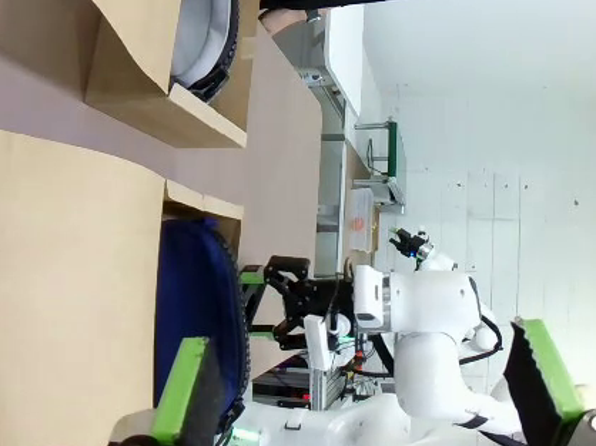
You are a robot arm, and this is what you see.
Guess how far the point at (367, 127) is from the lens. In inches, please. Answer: Roughly 92.3 in.
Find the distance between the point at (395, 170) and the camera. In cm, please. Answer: I'd estimate 235.4 cm.
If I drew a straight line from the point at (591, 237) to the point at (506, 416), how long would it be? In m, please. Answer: Roughly 2.927 m.
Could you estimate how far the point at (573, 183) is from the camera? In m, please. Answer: 3.183 m.
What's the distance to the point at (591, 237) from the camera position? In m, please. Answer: The point at (591, 237) sits about 3.111 m away.
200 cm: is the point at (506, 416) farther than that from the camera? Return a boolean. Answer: false
